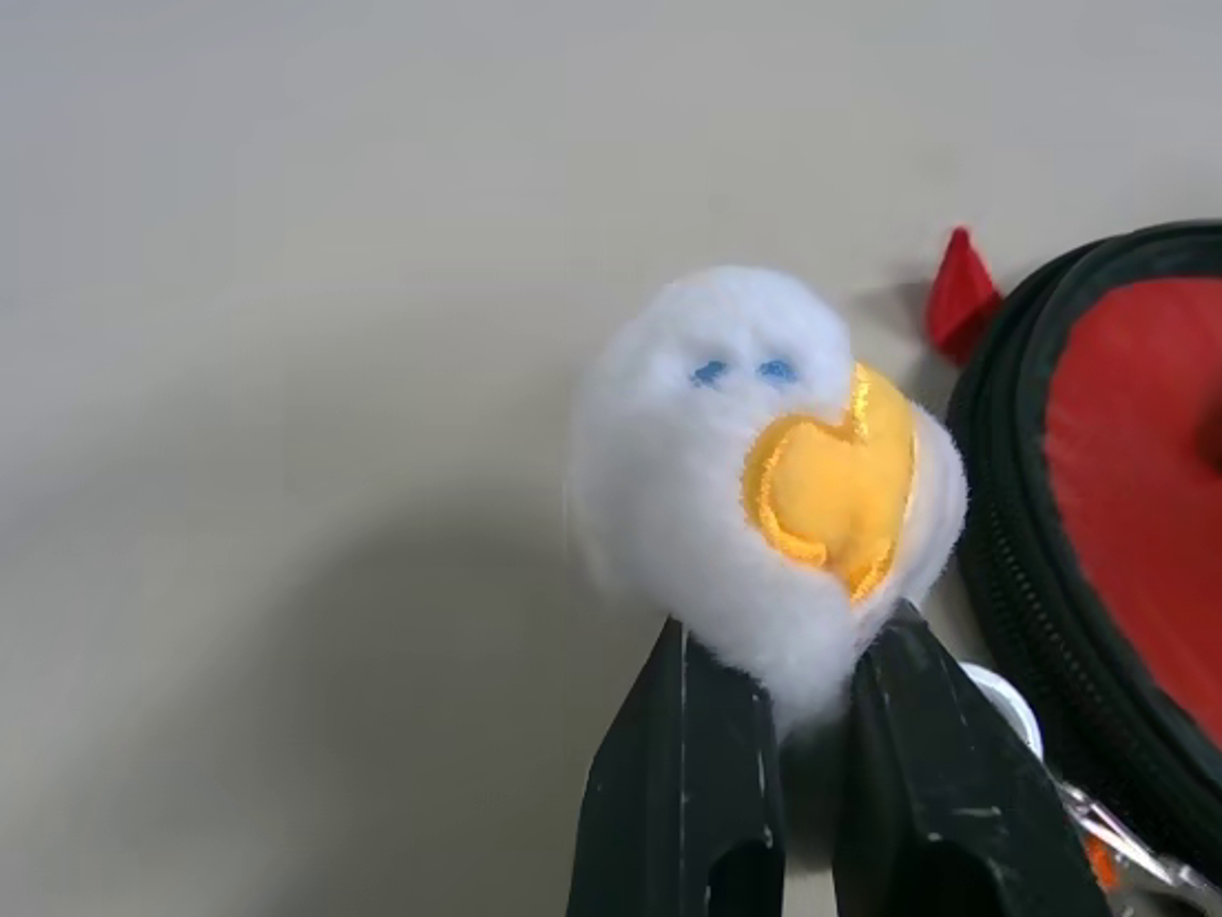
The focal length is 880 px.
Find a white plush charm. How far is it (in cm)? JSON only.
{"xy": [764, 479], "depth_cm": 7.4}
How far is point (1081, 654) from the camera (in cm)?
12.8
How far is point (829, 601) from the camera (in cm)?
7.4
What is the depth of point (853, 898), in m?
0.071
